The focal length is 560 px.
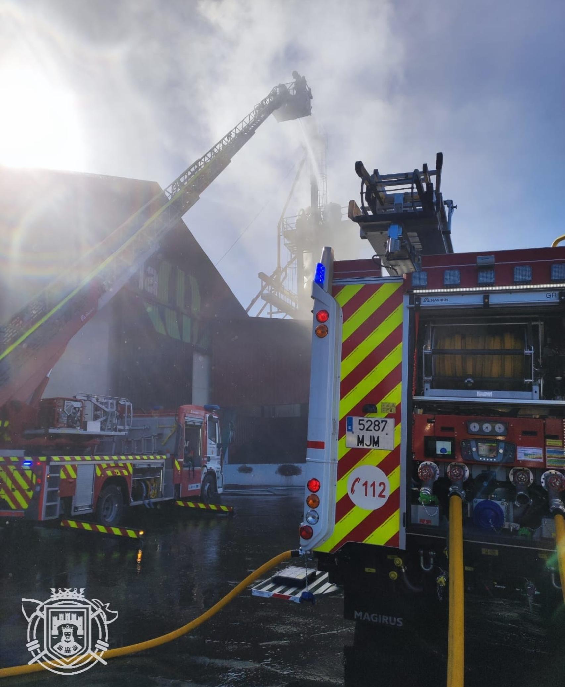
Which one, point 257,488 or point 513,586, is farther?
point 257,488

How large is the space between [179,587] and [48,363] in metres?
6.33

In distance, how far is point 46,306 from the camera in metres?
11.6

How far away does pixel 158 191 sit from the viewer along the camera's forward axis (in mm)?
21109

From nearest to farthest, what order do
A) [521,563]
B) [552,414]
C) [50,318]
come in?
[521,563] < [552,414] < [50,318]

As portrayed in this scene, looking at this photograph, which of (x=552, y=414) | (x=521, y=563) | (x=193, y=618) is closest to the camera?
(x=521, y=563)

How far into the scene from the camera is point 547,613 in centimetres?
439

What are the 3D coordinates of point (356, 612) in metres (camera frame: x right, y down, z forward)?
(0.59, 2.15, 4.48)

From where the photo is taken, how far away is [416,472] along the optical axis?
4.68m

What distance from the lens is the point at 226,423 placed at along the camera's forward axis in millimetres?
27266

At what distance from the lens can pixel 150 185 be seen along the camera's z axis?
20.8m

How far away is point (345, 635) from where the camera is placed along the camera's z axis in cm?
520

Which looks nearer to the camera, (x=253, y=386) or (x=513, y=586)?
(x=513, y=586)

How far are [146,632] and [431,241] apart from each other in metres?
4.98

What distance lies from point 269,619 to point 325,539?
193 cm

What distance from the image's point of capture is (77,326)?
41.0 feet

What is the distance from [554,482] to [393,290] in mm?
1883

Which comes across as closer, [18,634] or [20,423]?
[18,634]

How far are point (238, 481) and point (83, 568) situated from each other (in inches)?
655

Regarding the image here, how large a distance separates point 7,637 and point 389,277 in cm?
477

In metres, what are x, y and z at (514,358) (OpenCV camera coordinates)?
(1.98, 0.13, 4.78)

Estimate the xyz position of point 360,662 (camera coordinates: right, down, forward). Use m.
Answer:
(0.64, 2.61, 4.58)

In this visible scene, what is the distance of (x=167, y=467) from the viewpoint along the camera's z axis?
13.1 metres
